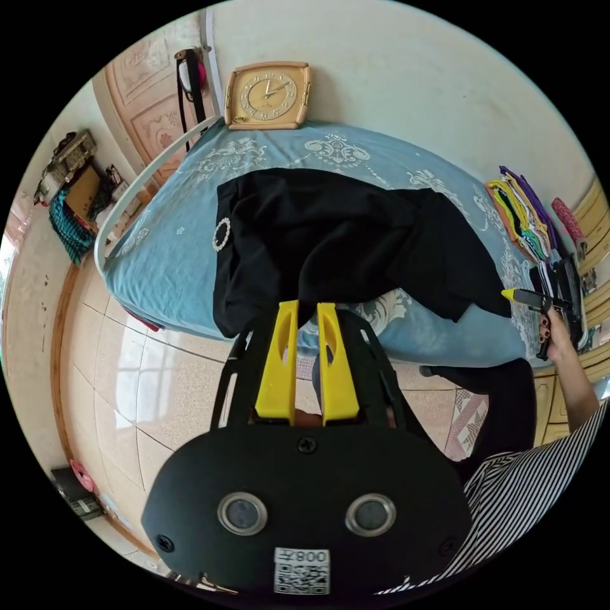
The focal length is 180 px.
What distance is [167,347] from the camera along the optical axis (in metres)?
0.903

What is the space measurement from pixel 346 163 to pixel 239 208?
0.443 metres

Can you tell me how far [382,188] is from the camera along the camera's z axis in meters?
0.477

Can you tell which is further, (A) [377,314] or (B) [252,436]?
(A) [377,314]

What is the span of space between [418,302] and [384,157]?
0.646 metres

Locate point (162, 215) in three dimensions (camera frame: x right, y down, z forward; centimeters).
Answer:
(-46.3, -30.3, 40.9)

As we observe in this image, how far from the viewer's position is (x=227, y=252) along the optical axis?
33.7 centimetres

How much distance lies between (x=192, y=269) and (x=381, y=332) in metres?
0.435

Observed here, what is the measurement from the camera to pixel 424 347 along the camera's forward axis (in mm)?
337

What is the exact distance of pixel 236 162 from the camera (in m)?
0.486

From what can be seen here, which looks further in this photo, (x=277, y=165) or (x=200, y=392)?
(x=200, y=392)

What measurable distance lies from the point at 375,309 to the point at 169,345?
1.168 meters

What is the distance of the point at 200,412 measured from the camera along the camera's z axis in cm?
81.5

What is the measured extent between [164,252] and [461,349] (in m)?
0.807

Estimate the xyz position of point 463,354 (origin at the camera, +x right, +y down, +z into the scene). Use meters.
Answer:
(0.394, 0.112, 0.340)

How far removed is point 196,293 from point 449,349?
593mm

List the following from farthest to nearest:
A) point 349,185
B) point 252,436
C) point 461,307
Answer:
1. point 349,185
2. point 461,307
3. point 252,436

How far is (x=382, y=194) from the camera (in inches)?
16.37

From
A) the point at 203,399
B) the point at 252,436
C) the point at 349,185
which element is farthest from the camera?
the point at 203,399

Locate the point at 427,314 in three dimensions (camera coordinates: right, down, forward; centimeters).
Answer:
(26.8, 1.1, 34.9)

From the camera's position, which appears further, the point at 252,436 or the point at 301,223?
the point at 301,223

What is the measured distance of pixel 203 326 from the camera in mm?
346

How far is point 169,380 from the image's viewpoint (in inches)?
33.48
